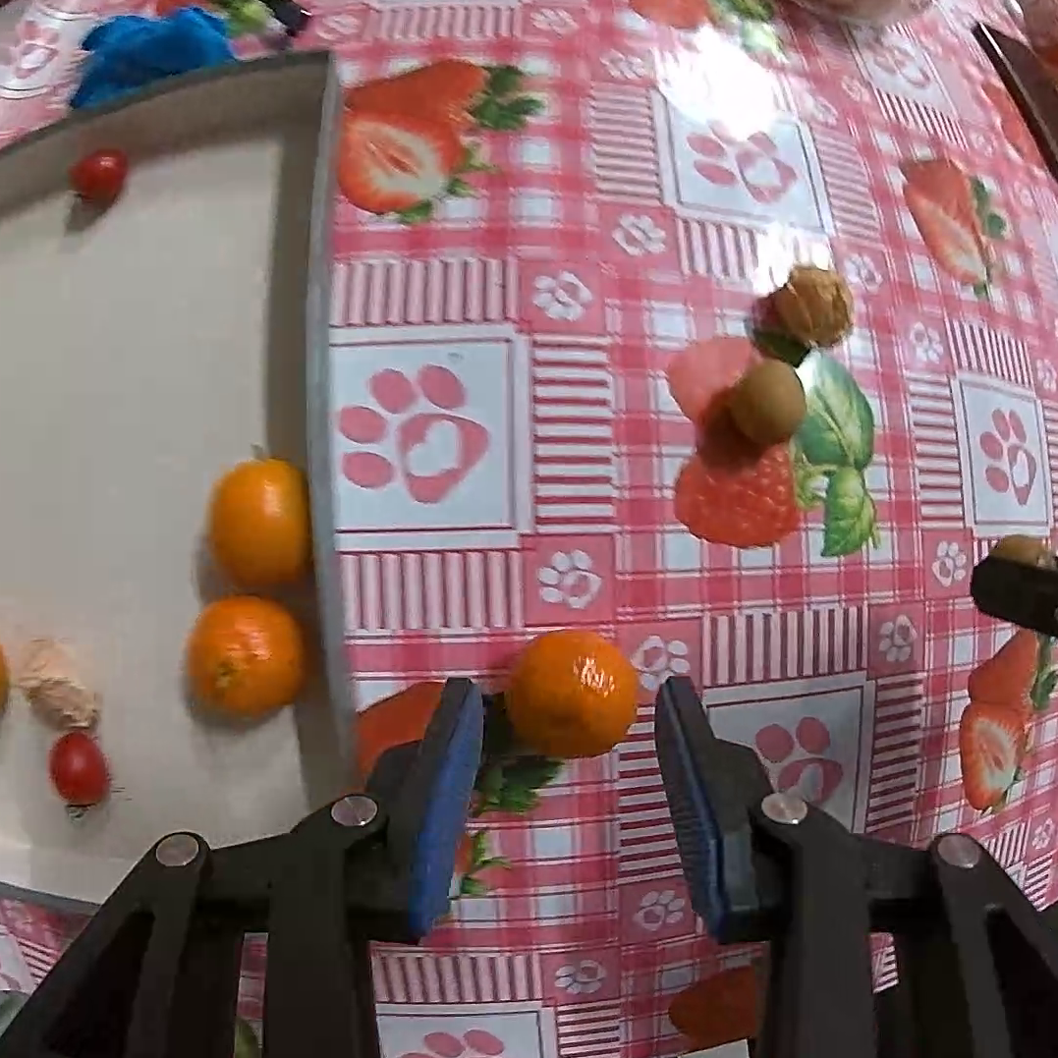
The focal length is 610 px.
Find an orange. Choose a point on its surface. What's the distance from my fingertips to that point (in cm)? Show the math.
Where the fingertips would meet: pixel (565, 701), depth ≈ 13.1 cm
Orange: pixel (571, 692), depth ≈ 15.7 cm
Ahead = object depth − fingertip depth = 15.7 − 13.1 = 2.6 cm
Right of the fingertips ≈ 0.1 cm
Down from the fingertips ≈ 0.4 cm
Distance = √(ahead² + right² + down²) = √(2.6² + 0.1² + 0.4²) = 2.6 cm
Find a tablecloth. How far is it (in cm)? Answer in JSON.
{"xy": [777, 169], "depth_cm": 21.1}
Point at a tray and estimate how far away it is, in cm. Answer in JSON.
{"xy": [322, 267], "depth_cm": 15.8}
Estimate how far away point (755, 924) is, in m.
0.065
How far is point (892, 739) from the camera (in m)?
0.208
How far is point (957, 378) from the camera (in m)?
0.220
